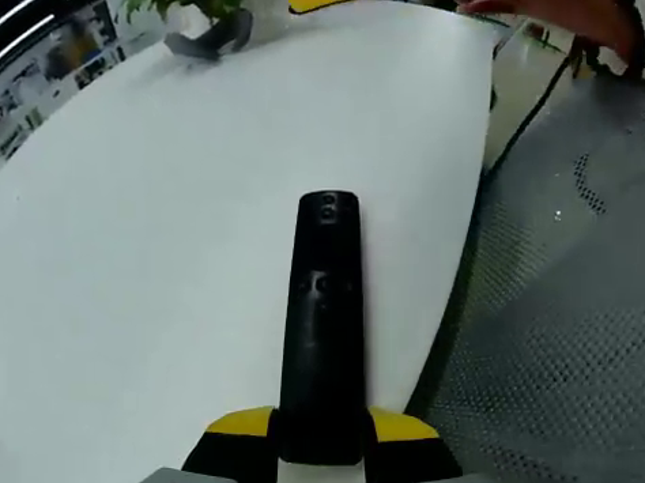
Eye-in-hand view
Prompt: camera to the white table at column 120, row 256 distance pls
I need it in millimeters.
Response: 181 millimeters

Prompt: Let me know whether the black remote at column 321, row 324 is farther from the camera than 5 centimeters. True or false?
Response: true

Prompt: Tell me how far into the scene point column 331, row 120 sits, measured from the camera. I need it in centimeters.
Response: 25.8 centimeters

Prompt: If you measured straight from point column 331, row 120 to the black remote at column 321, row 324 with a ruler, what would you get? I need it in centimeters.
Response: 20.6 centimeters

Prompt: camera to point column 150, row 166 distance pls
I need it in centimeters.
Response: 24.2 centimeters

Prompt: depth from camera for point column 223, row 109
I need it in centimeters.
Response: 29.2 centimeters

